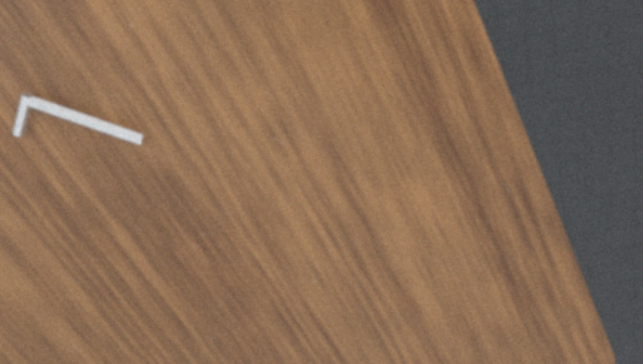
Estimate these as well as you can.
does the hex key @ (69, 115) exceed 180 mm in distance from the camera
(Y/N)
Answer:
Y.
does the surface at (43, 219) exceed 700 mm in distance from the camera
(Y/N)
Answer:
N.
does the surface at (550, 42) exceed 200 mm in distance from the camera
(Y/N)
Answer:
Y.
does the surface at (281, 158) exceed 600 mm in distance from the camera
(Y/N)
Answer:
N.
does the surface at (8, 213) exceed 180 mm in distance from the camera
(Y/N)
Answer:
Y.
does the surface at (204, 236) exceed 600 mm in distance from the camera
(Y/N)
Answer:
N.
